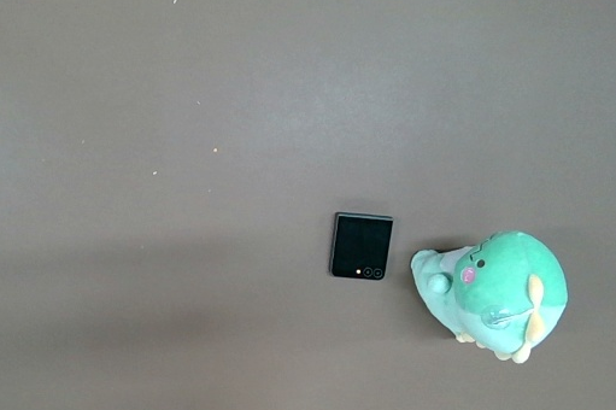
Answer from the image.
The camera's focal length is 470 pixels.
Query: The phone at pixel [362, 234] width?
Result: Approximately 7.2 centimeters
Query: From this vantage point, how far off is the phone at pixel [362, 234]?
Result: Approximately 60.6 centimeters
